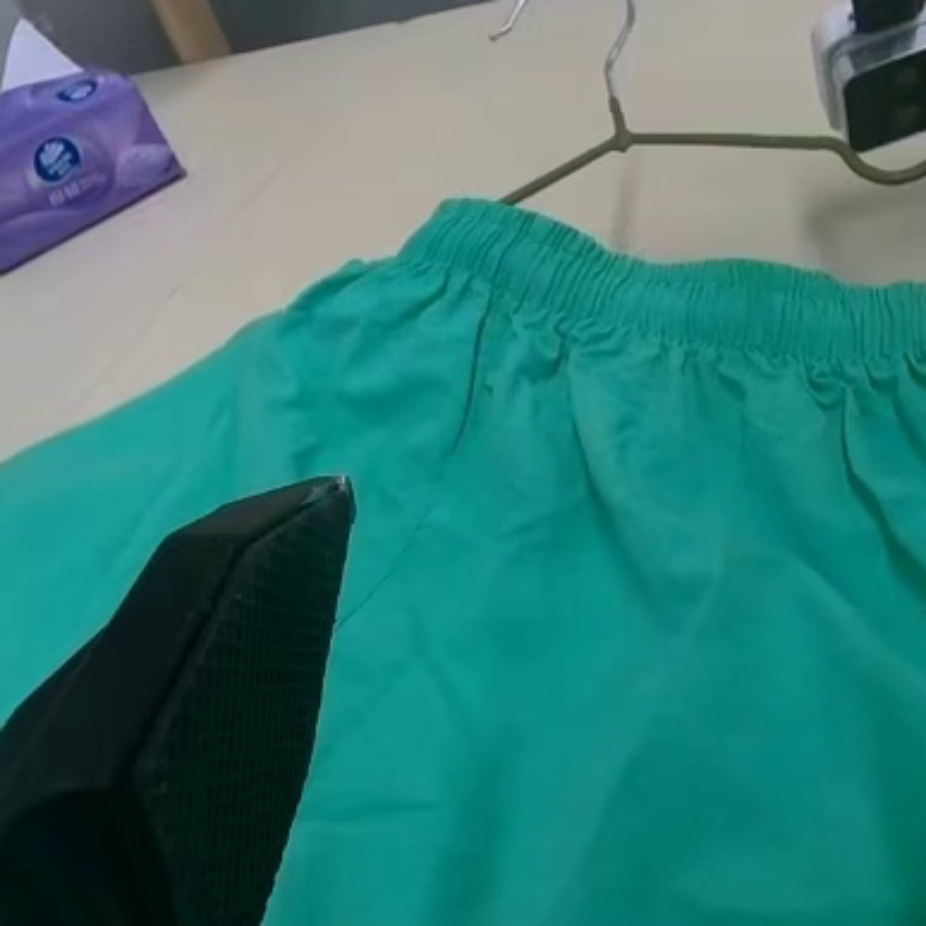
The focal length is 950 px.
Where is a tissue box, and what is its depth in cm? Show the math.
Location: (70, 149)
Edge pixels: (3, 94), (79, 230)
Apparent size = sqrt((79 - 3)**2 + (230 - 94)**2) = 156 px
True size ~ 8.1 cm
Distance from the camera = focal length * true size / apparent size = 950 * 8.1 / 156 = 49.3 cm
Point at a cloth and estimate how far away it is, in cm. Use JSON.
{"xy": [680, 719], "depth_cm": 18.2}
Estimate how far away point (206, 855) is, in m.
0.067
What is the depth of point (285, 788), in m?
0.083
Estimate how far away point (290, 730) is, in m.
0.084
